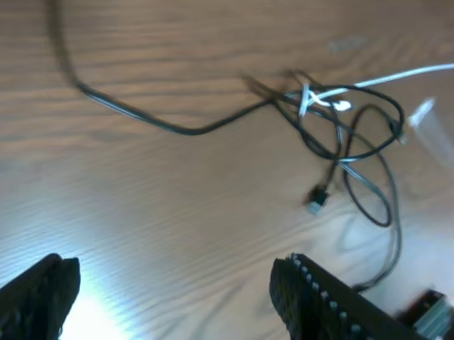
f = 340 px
**so is the small plug seen at (318, 195) left of the tool tip or what
Answer yes or no.**
no

**The small plug seen at (318, 195): still ahead of the fingertips after they advance 25 inches in the direction they face? Answer yes or no.**
no

